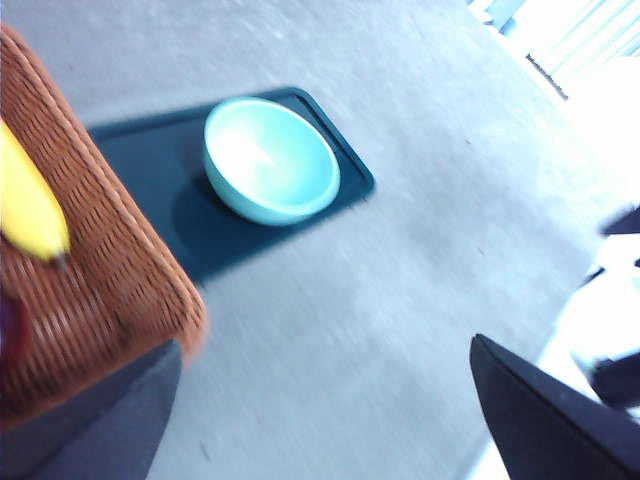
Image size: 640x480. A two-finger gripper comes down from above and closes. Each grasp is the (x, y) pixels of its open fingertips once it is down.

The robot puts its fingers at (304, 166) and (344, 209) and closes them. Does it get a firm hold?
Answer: No

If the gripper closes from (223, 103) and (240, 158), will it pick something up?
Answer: Yes

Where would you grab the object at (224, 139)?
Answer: [[263, 180], [315, 236]]

